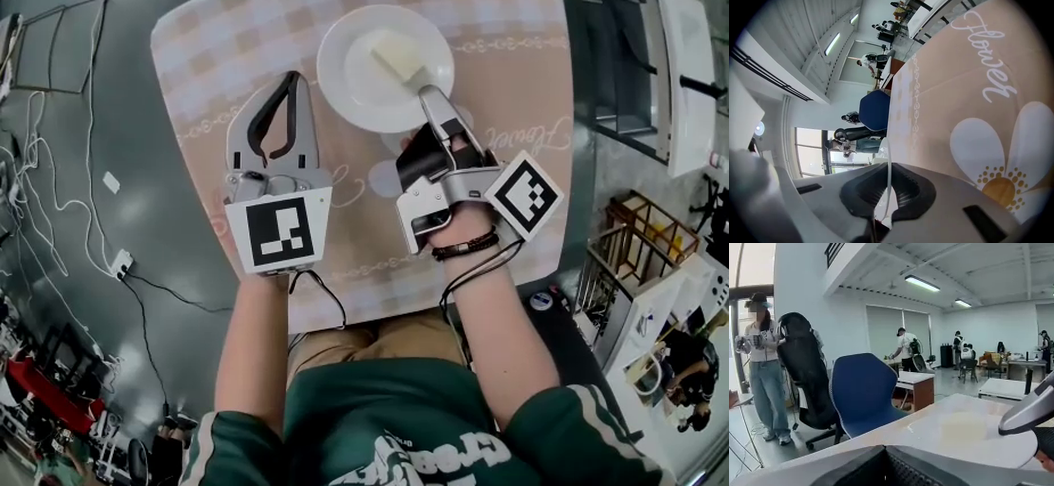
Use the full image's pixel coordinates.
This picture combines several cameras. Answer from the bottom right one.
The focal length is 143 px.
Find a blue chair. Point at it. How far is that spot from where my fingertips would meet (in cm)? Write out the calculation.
Where the fingertips would meet: pixel (892, 442), depth ≈ 11.0 cm
Blue chair: pixel (863, 390), depth ≈ 85.4 cm
Ahead = object depth − fingertip depth = 85.4 − 11.0 = 74.4 cm
Right of the fingertips ≈ -12.3 cm
Down from the fingertips ≈ 3.1 cm
Straight-line distance = √(ahead² + right² + down²) = √(74.4² + (-12.3)² + 3.1²) = 75.5 cm
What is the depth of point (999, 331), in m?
4.138
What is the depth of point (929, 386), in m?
1.651
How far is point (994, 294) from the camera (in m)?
3.724
